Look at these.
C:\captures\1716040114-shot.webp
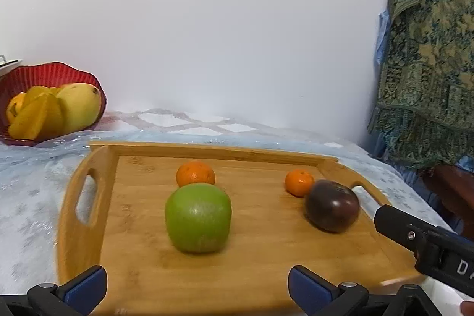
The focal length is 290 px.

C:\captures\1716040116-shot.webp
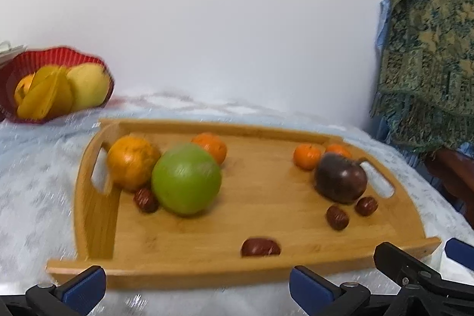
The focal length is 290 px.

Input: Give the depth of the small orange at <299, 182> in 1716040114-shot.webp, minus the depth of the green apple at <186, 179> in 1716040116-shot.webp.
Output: 11.2 centimetres.
